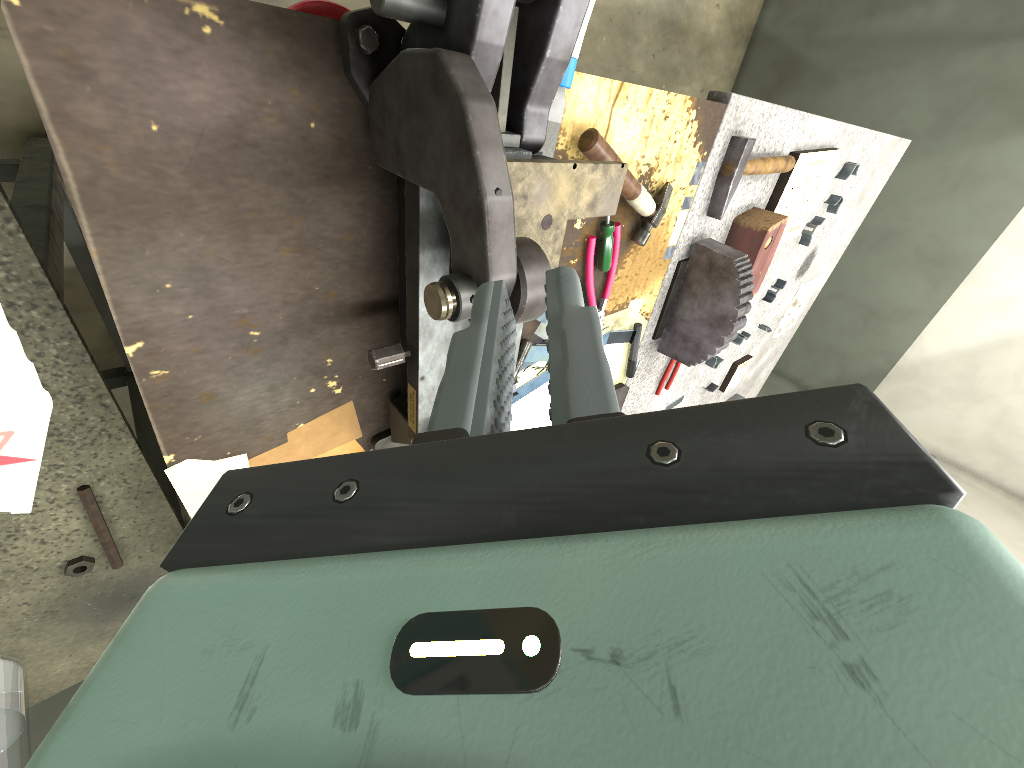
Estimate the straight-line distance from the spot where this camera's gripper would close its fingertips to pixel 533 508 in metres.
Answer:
0.104

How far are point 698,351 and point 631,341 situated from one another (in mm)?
134

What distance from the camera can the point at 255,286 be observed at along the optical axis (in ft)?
0.975

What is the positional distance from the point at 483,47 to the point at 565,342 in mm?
202

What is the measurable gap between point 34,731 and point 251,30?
1.148 metres

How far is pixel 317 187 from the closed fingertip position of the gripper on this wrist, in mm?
226

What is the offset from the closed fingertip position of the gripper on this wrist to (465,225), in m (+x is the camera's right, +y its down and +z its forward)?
(-0.032, -0.056, 0.076)

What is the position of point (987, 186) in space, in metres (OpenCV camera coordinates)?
(1.646, -0.683, 1.430)

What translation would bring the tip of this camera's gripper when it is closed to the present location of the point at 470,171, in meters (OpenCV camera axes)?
(-0.028, -0.077, 0.060)

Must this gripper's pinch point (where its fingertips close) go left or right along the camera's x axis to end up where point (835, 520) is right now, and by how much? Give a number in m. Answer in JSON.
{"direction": "right", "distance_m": 0.030}

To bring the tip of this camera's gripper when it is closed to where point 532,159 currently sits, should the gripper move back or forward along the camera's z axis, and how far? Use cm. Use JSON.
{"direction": "forward", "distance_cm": 11.8}

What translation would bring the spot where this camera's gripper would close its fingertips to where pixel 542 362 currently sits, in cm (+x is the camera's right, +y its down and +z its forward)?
(3.6, 0.1, 43.0)

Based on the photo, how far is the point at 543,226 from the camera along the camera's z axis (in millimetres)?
292

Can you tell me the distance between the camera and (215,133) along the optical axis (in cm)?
24.1

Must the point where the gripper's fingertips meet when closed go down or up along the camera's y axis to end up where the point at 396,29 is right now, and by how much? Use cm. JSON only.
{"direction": "up", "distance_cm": 19.1}

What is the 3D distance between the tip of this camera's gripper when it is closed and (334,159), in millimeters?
226

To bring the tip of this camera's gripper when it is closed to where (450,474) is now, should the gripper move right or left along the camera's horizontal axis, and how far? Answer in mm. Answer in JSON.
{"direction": "left", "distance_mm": 16}

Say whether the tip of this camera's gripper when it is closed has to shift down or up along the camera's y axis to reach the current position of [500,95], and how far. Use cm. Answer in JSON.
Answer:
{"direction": "up", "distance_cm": 14.6}

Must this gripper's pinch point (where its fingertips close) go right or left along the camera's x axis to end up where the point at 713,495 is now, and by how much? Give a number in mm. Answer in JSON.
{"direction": "right", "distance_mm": 19}

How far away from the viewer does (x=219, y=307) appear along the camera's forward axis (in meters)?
0.290
